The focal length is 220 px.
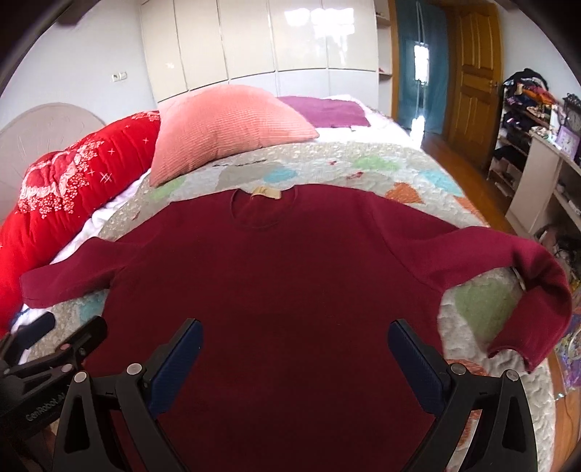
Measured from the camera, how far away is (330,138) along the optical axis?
0.52 metres

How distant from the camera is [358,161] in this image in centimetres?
39.2

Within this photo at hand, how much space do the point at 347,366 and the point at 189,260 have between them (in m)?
0.20

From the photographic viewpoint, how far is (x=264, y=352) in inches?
6.55

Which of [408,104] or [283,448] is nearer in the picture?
[283,448]

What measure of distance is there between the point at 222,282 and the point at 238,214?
0.395ft

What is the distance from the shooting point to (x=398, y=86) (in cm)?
177.5

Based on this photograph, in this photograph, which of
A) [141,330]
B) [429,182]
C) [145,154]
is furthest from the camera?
[145,154]

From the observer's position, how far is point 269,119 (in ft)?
1.46

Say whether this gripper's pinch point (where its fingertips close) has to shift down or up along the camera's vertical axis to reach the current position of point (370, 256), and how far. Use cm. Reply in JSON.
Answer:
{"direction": "up", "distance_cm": 3.7}

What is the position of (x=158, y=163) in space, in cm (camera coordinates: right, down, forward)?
(-30.3, -21.3, 41.0)

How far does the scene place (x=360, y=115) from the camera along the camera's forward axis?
24.52 inches

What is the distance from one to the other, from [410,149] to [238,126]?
413mm

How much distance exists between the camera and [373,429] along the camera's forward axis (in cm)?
11.4

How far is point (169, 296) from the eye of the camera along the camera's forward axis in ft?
0.69

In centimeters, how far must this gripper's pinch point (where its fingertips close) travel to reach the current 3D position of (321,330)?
5.7

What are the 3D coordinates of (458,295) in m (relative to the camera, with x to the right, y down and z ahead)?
(0.172, 0.040, 0.182)

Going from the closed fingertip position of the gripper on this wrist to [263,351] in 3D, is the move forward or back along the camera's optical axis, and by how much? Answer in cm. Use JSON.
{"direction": "forward", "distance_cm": 3.8}

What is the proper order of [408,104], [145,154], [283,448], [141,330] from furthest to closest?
[408,104] → [145,154] → [141,330] → [283,448]

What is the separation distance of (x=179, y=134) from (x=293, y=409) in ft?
1.76

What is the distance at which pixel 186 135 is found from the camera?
40.4 centimetres

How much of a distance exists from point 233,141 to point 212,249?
0.32 m

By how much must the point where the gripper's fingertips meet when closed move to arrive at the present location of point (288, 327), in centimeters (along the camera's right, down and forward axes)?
(-0.4, 2.2, 5.1)

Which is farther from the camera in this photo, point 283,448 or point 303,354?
point 303,354

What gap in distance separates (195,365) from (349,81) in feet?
6.88

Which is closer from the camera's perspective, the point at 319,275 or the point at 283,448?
the point at 283,448

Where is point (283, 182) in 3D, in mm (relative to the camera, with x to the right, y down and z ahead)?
(-15, -126, 360)
